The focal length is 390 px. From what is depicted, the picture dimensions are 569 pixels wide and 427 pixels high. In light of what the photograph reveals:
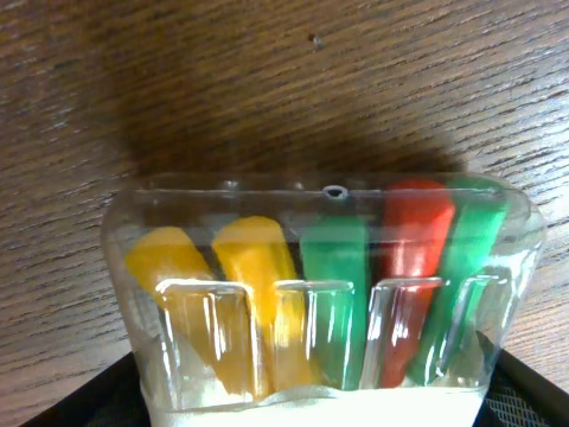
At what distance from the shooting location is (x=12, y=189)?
75 mm

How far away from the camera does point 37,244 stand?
82 millimetres

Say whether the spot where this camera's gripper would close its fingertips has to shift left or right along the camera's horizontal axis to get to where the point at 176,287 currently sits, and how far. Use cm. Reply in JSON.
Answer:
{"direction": "left", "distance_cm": 2.5}

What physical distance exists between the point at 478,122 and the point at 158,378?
0.240 feet

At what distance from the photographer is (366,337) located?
65mm

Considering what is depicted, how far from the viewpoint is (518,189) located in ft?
0.244

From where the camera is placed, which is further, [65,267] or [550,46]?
[65,267]

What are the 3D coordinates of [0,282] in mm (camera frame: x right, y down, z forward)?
(-60, 15, 87)

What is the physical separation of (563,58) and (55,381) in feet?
0.445

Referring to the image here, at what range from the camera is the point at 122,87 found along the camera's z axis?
65 millimetres

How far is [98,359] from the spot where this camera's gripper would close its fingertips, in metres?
0.054

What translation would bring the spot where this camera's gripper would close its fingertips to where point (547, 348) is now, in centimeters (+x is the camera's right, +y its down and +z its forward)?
(6.8, 0.5, 0.8)

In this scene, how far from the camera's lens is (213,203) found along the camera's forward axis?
0.062 metres

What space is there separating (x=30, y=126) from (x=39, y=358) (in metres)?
0.062

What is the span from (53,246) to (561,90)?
10.3 cm

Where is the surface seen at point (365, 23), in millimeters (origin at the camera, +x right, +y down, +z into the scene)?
(13, -30, 60)

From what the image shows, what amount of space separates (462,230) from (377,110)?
26 mm

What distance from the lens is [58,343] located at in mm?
97

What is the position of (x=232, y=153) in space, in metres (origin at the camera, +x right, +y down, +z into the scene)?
(-0.009, -0.011, 0.072)

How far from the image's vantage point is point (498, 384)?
0.223 ft

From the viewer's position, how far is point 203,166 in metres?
0.073

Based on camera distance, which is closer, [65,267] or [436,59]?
[436,59]
